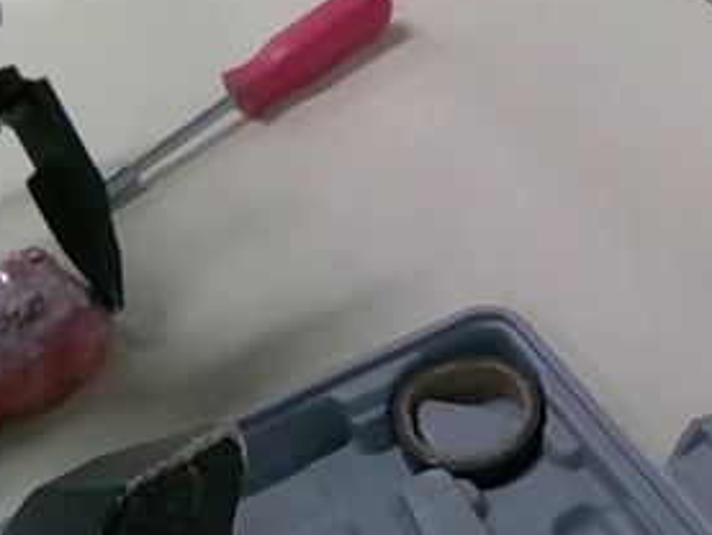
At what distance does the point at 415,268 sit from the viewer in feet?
1.141

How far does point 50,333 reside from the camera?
337 mm

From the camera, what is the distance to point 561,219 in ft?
1.154

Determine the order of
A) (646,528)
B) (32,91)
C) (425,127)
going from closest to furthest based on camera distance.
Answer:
(646,528) < (32,91) < (425,127)

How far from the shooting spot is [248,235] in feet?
1.248

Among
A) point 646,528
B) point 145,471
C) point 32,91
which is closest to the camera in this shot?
point 145,471

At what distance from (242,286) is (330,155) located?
0.075 metres

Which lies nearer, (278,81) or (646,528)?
(646,528)

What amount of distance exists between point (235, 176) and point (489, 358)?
15.8 cm

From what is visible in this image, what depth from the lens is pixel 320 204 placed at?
0.385 m

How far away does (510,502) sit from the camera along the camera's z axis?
258 mm

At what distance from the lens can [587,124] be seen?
391 mm

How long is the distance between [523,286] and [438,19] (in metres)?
0.185

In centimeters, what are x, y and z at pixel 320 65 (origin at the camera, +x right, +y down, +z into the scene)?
(-1.4, -8.5, 45.0)

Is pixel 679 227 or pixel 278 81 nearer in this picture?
pixel 679 227

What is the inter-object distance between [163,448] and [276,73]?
358mm

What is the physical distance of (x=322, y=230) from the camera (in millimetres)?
373

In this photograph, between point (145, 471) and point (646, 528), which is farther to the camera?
point (646, 528)

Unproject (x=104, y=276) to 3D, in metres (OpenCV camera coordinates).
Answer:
(-0.082, 0.004, 0.347)

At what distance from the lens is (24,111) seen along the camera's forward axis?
32.5 centimetres

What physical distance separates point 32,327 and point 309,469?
0.112 m

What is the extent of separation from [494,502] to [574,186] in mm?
145

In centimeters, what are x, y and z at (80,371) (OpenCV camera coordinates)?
(-8.8, 3.4, 33.8)
